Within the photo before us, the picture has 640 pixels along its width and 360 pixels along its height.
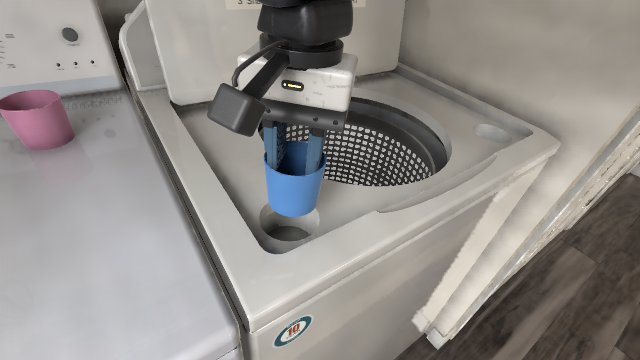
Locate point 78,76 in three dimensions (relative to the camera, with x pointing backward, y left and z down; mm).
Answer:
(-540, 439, -188)

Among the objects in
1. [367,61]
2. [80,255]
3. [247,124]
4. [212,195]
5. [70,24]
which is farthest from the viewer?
[367,61]

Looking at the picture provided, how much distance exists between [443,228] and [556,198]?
0.39 m

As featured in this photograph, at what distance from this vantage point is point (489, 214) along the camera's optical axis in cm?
61.2

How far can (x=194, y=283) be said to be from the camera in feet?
0.95

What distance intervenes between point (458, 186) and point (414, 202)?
87 mm

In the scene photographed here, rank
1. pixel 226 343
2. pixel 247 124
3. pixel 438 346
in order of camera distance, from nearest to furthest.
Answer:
pixel 247 124 < pixel 226 343 < pixel 438 346

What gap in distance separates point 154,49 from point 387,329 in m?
0.77

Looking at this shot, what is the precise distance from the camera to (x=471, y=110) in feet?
2.36

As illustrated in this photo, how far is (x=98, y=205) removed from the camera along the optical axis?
354 millimetres

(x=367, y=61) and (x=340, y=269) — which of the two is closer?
(x=340, y=269)

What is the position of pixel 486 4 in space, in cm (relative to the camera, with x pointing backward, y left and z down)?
(-67.1, -37.7, -39.7)

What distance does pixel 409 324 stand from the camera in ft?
2.74

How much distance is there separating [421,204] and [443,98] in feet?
1.50

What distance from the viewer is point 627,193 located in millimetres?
2122

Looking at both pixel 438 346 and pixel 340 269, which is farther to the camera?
pixel 438 346

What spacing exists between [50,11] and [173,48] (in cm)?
20.2

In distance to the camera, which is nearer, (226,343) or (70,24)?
(226,343)

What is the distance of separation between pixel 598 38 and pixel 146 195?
0.79 m

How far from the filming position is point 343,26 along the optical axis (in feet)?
0.76

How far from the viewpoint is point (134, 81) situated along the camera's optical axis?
22.15 inches

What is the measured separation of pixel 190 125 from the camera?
0.54 metres

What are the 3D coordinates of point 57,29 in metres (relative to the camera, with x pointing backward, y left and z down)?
(-0.507, 0.448, -0.257)
